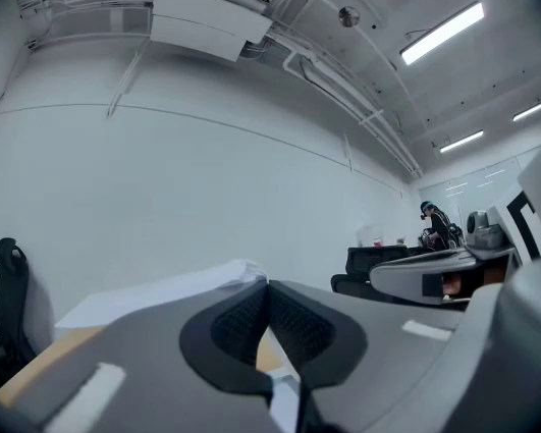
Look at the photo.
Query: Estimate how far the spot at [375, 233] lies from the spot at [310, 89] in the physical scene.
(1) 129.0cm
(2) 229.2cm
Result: 2
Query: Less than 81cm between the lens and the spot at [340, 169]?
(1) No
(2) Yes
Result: 1
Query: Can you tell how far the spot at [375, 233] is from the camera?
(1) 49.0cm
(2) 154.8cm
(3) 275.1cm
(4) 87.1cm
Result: 2
